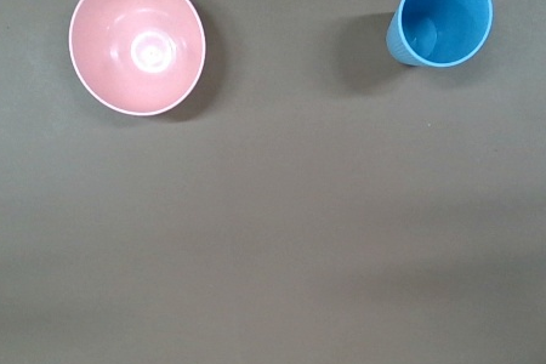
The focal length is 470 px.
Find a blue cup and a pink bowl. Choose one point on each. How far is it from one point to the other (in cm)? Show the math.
Blue cup: at (442, 20), depth: about 48.9 cm
Pink bowl: at (137, 44), depth: about 50.2 cm
Difference in the image plane: about 32.4 cm
Depth difference = 50.2 - 48.9 = 1.3 cm
Straight-line distance = sqrt(difference in the image plane^2 + depth difference^2) = sqrt(32.4^2 + 1.3^2) = 32.4 cm
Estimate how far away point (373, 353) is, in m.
0.60
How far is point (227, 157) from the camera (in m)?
0.54
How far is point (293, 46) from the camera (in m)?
0.52
